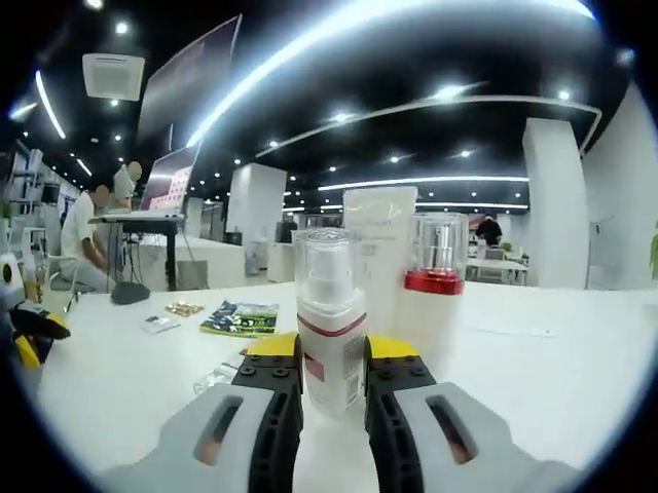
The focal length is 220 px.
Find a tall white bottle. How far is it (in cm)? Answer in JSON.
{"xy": [330, 300], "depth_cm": 9.3}
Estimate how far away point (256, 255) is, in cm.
419.3
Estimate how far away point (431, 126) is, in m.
2.70
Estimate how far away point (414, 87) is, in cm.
195.2
